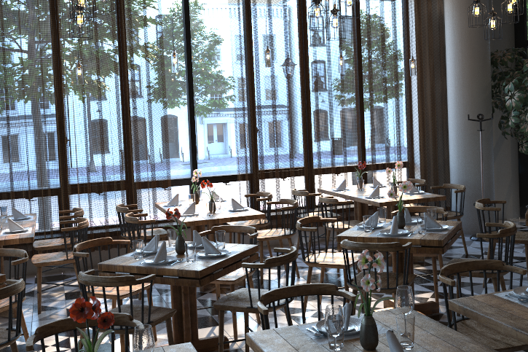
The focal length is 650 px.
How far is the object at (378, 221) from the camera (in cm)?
550.9
